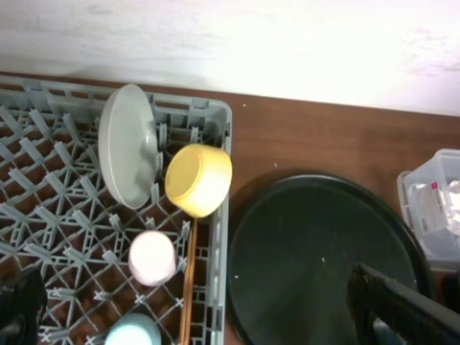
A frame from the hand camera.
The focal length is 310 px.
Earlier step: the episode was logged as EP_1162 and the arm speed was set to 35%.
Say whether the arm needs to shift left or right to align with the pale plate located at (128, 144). left
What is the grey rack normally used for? Holding and drying dishes
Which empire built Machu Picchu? The Inca Empire
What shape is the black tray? Round
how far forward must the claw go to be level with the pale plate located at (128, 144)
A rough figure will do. 15 in
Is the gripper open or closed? The gripper is open.
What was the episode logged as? The episode was logged as EP_1162.
